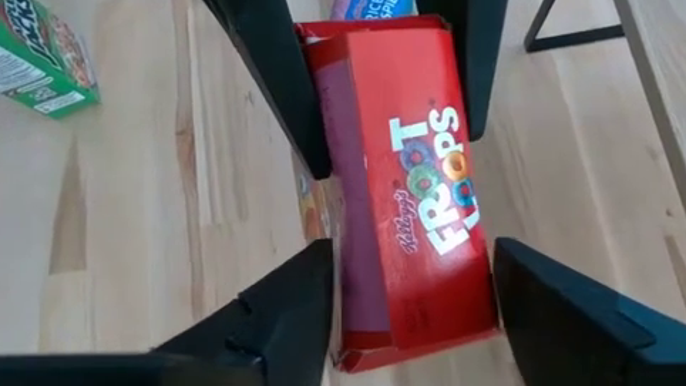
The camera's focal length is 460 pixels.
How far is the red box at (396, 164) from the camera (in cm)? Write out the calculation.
Physical span ≈ 6.9 cm
Opposite edges: (379, 20), (419, 355)
Span in the image = √((419 - 379)² + (355 - 20)²) = 337 px
Distance = focal length × physical span / span in the image = 460 × 6.9 / 337 = 9.4 cm
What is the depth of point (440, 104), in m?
0.095
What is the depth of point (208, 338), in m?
0.062
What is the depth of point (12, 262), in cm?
37.1
